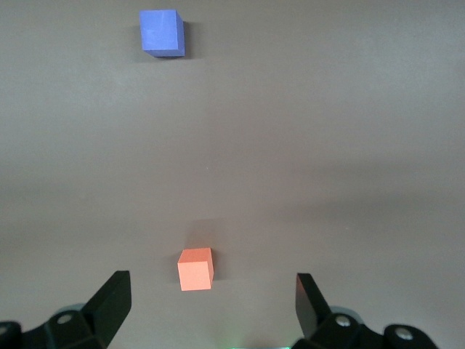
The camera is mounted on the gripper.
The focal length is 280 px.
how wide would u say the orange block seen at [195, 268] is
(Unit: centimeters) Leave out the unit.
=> 7.2
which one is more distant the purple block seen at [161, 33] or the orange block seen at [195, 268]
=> orange block
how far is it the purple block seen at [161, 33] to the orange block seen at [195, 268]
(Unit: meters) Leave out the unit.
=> 0.435
